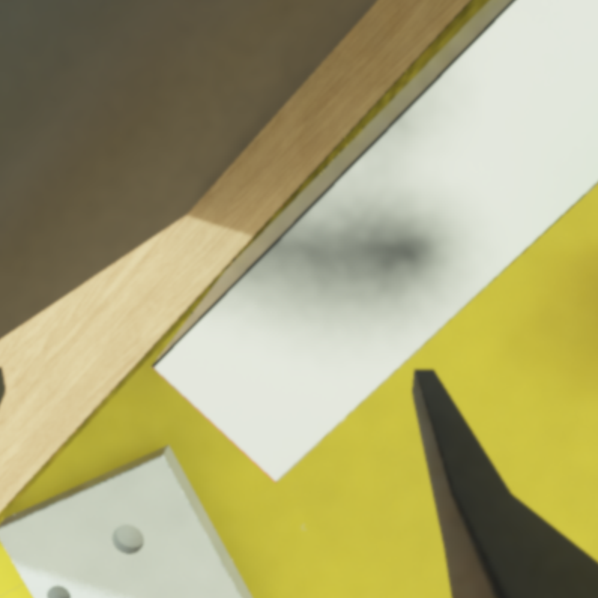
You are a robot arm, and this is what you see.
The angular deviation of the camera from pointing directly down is 14°.
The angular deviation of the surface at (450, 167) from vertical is 90°.
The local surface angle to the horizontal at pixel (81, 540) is 0°.
